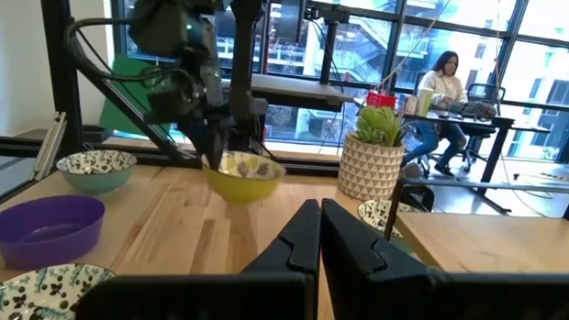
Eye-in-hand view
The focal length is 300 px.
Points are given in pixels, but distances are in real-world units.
the spot at pixel (x=513, y=66) ↔ the spot at pixel (x=313, y=257) distance: 449.0 centimeters
distant one of the spot at pixel (x=122, y=96), the spot at pixel (x=489, y=43): the spot at pixel (x=489, y=43)
distance camera to the spot at pixel (x=513, y=66): 343.3 centimeters
range to the spot at pixel (x=409, y=243): 24.9 centimeters
the spot at pixel (x=313, y=257) observed depth: 6.3 centimeters
distance camera to the spot at pixel (x=155, y=232): 45.1 centimeters
the spot at pixel (x=74, y=294) distance from viewpoint: 29.2 centimeters
Euclidean the spot at pixel (x=122, y=96)–the spot at pixel (x=489, y=43): 408.1 centimeters
